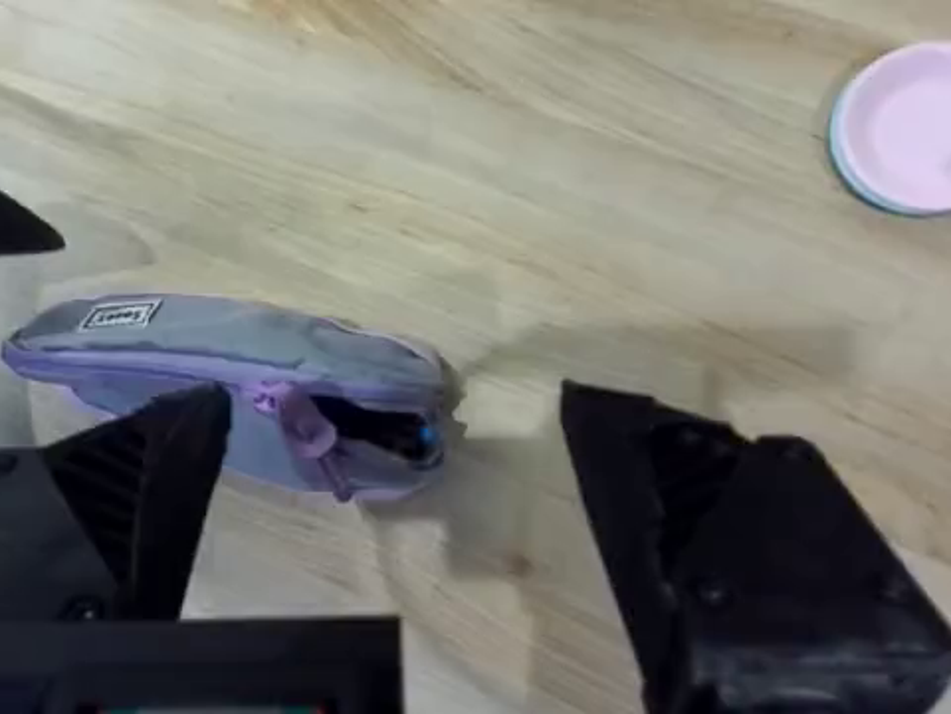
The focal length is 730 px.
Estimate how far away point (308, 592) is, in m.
0.388
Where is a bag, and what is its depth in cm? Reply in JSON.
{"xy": [222, 367], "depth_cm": 30.0}
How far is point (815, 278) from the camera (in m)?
0.353
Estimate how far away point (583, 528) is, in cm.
36.4
